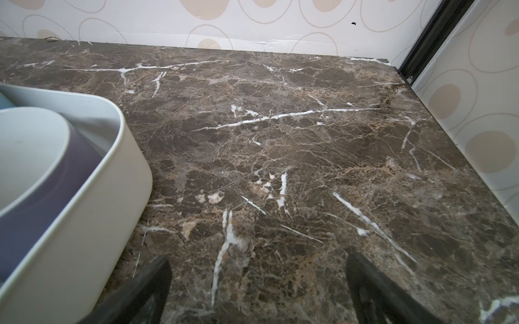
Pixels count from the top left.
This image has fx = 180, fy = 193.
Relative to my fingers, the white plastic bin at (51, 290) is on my left.
